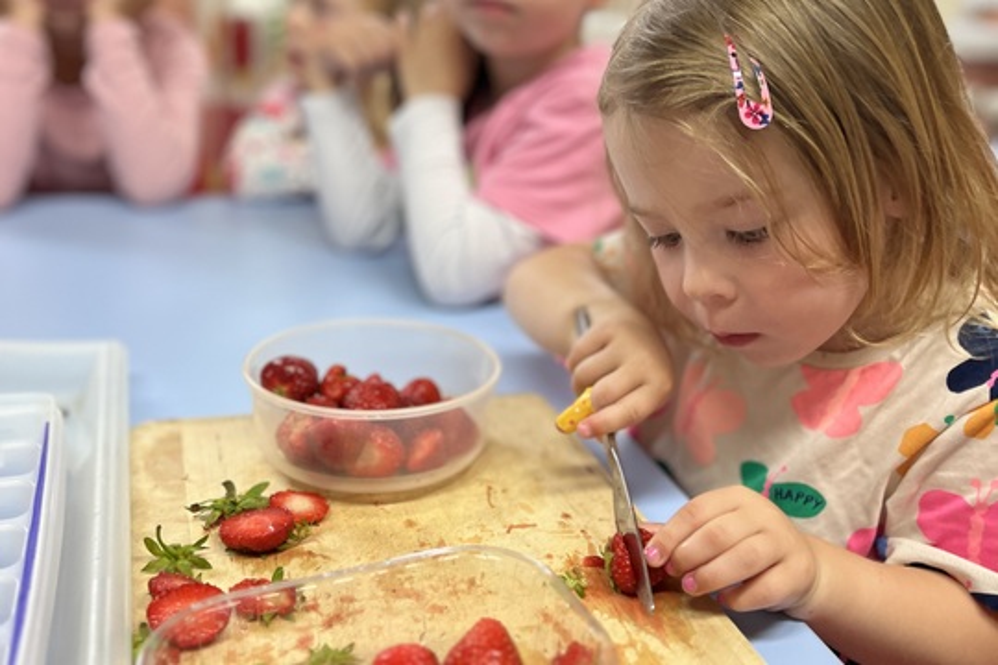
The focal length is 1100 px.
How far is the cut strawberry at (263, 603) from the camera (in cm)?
61.1
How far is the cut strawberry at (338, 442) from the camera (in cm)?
77.8
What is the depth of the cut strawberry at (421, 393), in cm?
85.8
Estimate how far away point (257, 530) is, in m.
0.706
